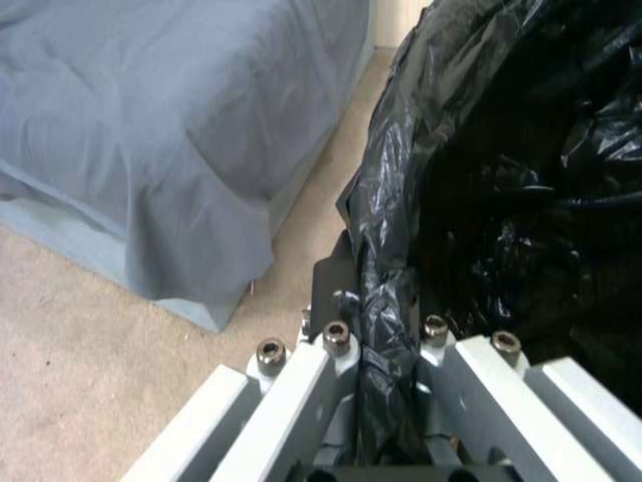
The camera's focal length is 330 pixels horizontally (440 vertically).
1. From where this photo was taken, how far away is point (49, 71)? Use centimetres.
The distance between the lens and point (49, 71) is 41.3 cm.
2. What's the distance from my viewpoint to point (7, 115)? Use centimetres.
The camera is separated from point (7, 115) by 38.6 cm.
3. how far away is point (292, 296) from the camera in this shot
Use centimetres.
Seen from the camera, point (292, 296) lies at a depth of 56.4 cm.
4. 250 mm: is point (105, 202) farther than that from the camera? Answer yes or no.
yes
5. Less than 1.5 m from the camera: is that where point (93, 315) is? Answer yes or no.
yes
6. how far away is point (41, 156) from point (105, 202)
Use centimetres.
The estimated distance from point (41, 156) to point (105, 202) is 9.5 cm.
